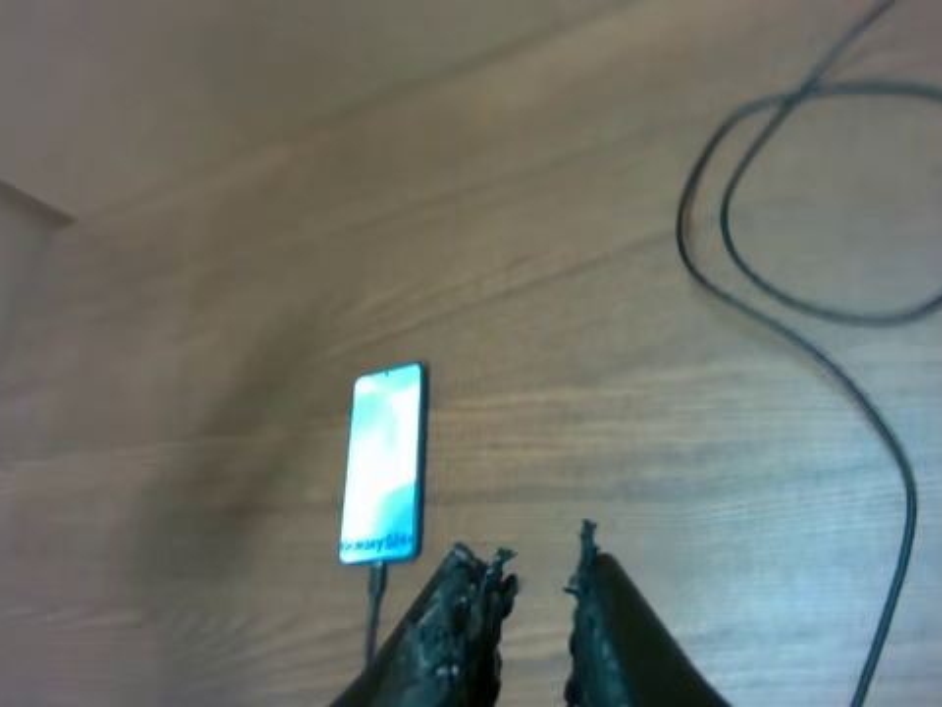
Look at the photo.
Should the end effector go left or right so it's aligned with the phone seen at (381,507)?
Left.

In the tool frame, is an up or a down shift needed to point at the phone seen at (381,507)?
Down.

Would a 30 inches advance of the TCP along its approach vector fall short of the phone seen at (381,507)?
No.

